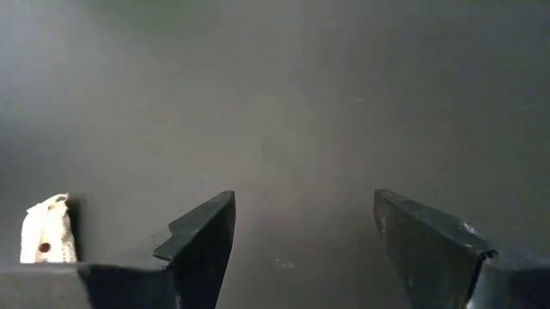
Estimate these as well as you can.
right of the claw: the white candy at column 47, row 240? No.
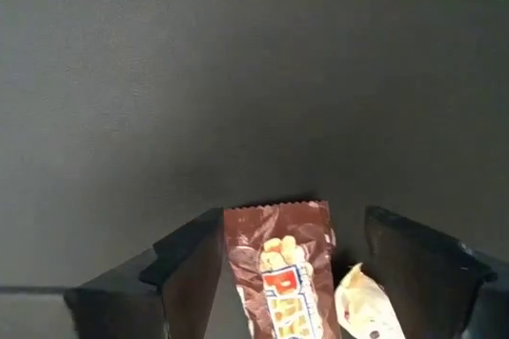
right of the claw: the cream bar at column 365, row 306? Yes.
